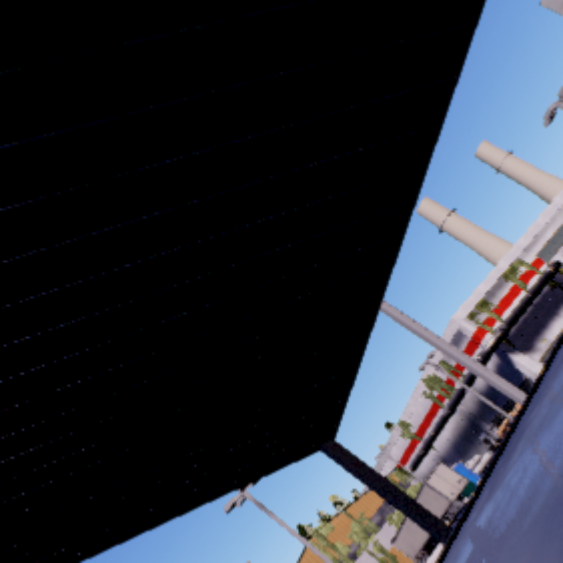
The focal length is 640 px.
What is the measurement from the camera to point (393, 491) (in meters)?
11.1

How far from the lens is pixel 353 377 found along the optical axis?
392 inches

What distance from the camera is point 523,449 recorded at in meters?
2.52

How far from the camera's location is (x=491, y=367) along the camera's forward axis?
5993cm

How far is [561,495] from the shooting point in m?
1.51
